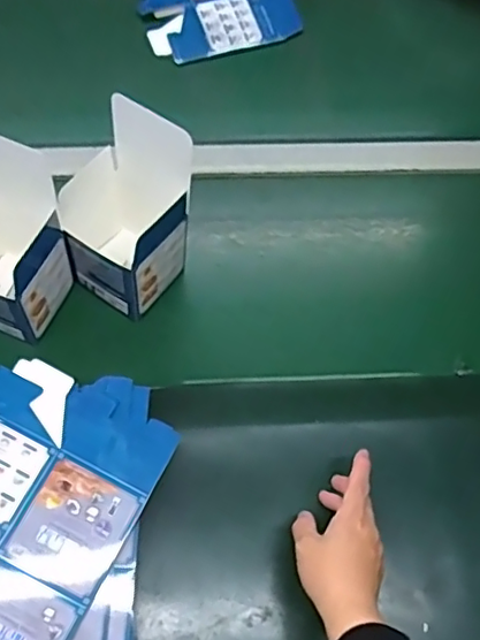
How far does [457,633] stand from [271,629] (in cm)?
16.0

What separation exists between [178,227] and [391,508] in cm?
32.1

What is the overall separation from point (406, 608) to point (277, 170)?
463mm

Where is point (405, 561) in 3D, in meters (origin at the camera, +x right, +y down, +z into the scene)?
(0.146, 0.213, 0.566)

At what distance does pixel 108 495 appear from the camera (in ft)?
1.59

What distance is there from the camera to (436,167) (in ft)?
2.42

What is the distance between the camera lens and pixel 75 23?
0.79m

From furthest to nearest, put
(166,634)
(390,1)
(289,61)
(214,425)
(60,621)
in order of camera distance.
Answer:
(390,1) > (289,61) > (214,425) > (166,634) > (60,621)

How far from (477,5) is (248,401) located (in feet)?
2.03

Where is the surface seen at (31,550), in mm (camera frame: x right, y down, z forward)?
(-155, 171, 461)

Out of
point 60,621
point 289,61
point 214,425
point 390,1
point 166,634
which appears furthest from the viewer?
point 390,1

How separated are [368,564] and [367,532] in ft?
0.08

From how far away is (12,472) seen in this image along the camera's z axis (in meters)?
0.48

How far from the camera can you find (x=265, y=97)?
0.78m

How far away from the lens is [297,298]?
69.9 centimetres

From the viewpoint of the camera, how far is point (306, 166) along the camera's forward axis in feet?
2.45

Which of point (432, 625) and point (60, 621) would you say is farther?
point (432, 625)

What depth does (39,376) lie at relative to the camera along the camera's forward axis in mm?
517

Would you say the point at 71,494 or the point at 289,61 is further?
the point at 289,61

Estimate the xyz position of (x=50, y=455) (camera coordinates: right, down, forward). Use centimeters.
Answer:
(-14.8, 10.5, 49.1)

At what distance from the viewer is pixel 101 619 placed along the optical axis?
45.1 centimetres

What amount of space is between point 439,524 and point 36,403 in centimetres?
37.6

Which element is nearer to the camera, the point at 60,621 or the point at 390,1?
the point at 60,621
